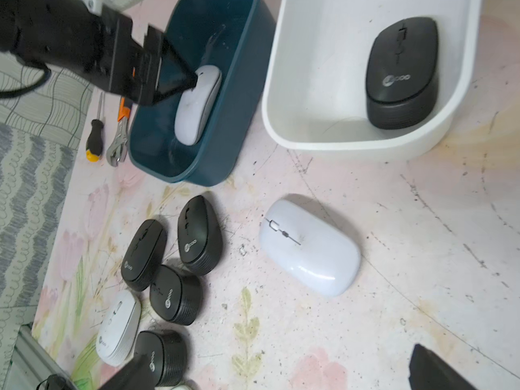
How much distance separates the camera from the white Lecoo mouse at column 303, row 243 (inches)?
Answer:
Somewhere near 9.9 in.
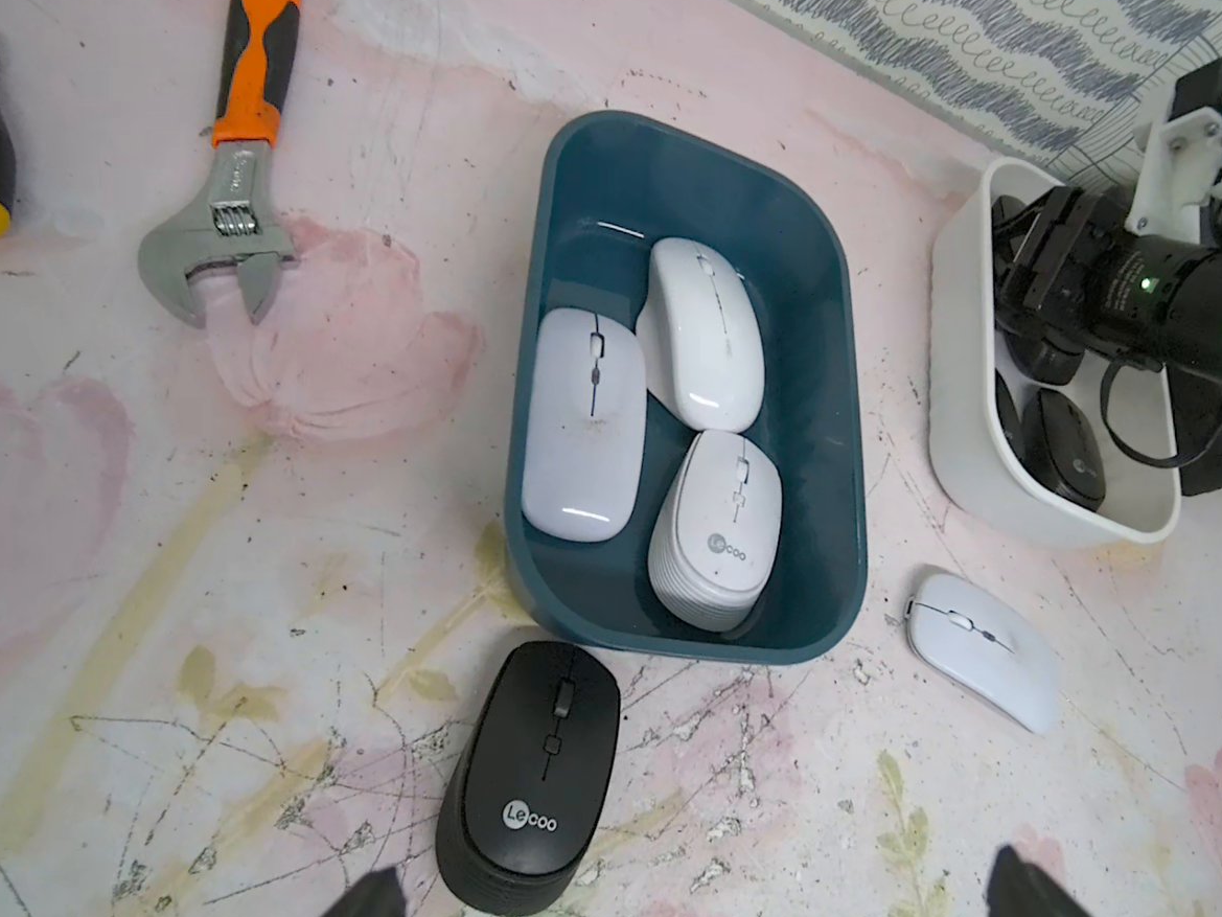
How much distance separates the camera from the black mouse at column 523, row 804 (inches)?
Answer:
Somewhere near 10.4 in.
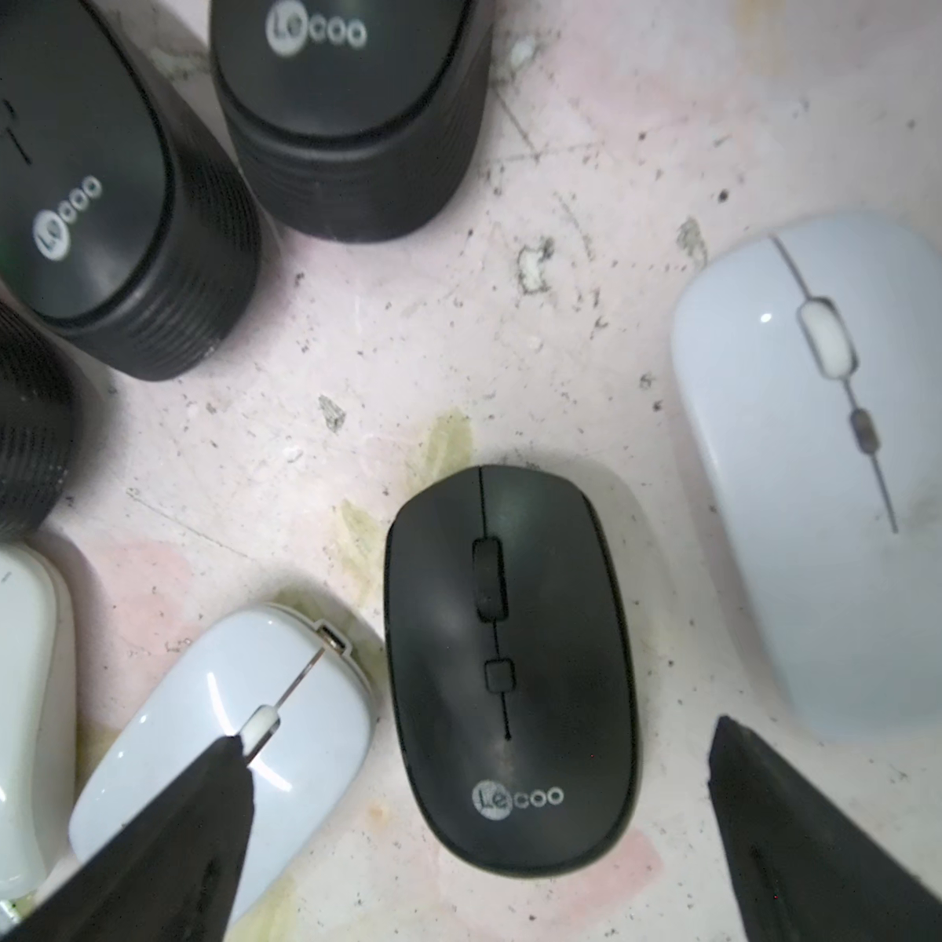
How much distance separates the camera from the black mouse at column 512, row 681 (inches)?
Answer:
Somewhere near 4.7 in.
